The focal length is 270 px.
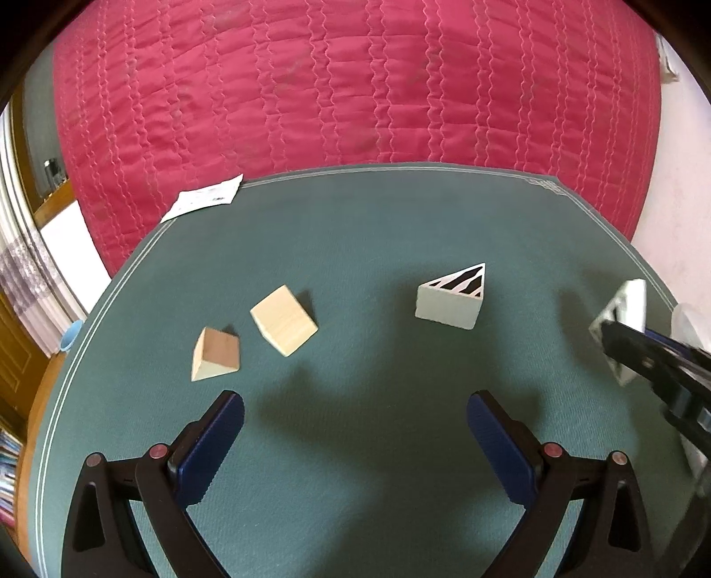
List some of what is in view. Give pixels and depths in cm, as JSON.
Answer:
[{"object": "white striped wedge", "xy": [450, 296], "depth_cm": 16.6}, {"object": "pale wooden cube", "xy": [285, 327], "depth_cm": 17.8}, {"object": "brown-faced wooden wedge", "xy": [216, 360], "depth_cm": 16.1}, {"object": "paper slip", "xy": [205, 200], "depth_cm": 38.9}, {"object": "red quilted bed cover", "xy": [356, 89], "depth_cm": 36.8}]

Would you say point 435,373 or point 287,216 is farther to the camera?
point 287,216

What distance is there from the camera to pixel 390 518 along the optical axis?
0.349ft

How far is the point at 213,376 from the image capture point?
0.547ft

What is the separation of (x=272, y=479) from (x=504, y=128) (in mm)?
641

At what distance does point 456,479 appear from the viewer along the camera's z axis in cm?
11.6

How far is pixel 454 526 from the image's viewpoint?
0.10 metres

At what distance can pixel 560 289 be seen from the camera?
20.3 centimetres

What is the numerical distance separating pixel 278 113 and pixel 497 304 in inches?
18.83

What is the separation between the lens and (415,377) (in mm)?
161

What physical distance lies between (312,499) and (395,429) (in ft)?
0.19

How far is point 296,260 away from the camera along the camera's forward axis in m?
0.25

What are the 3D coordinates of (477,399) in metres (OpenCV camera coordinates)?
(0.048, 0.035, 0.100)

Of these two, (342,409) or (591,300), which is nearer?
(342,409)

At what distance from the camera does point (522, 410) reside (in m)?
0.14

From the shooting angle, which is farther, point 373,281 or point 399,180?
point 399,180

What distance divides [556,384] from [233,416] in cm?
18.8

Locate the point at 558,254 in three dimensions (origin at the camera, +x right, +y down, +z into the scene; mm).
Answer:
(222, -66, 241)
